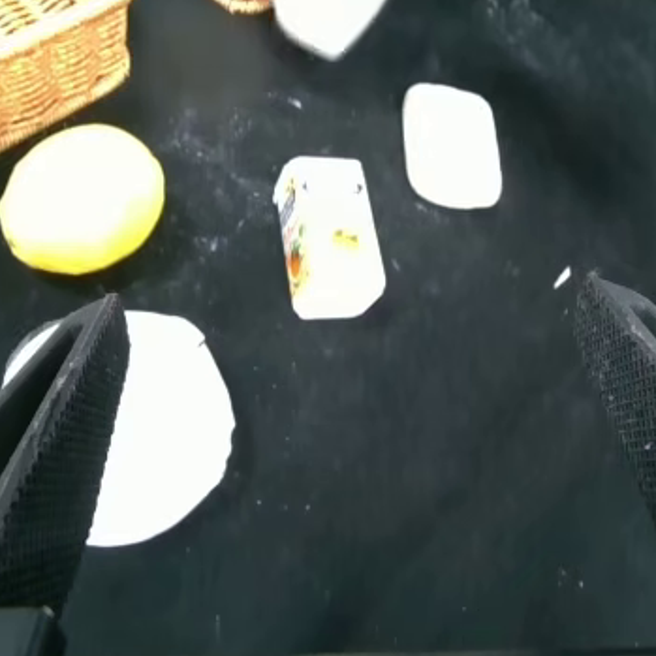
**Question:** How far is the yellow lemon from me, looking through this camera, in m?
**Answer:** The yellow lemon sits about 0.275 m away.

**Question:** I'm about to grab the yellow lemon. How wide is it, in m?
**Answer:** 0.079 m

